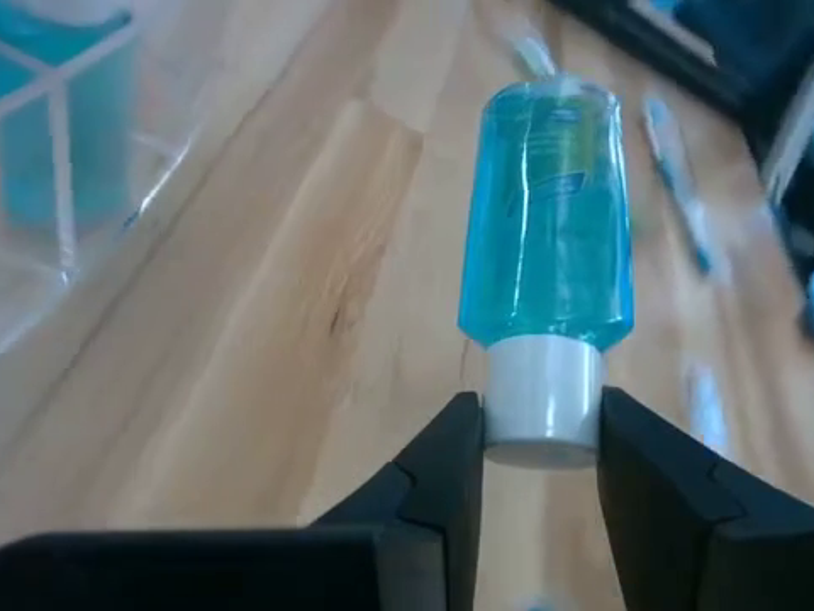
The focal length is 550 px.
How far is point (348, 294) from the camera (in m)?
0.220
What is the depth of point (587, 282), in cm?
10.7
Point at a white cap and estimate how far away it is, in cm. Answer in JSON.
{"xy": [545, 387], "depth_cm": 9.6}
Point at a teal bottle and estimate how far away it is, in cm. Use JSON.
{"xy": [548, 272], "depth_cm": 10.7}
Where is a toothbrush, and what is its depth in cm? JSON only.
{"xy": [662, 128], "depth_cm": 46.3}
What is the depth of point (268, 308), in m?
0.199
